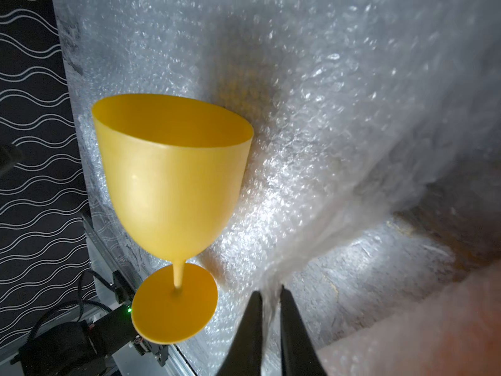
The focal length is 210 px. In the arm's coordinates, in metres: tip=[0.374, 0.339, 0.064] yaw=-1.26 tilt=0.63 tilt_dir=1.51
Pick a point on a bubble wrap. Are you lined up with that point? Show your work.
Bubble wrap: pixel (307, 146)
Where the gripper would land, going straight down: (323, 251)
Error right in the picture ≈ -0.013 m
Error up in the picture ≈ 0.063 m
Picture right, in the arm's axes = (cos(yaw), sin(yaw)) = (cos(-1.26), sin(-1.26)) = (0.306, -0.952)
Picture up, in the arm's axes = (-sin(yaw), cos(yaw)) = (0.952, 0.306)
Move = error right × picture right + error up × picture up = -0.013 × (0.306, -0.952) + 0.063 × (0.952, 0.306) = (0.056, 0.032) m
Target = tip + move = (0.374, 0.339) + (0.056, 0.032) = (0.430, 0.371) m
Length of the move = √(0.056² + 0.032²) = 0.064 m
Lined up (within 0.02 m)? 0.064 ≥ 0.02, so no
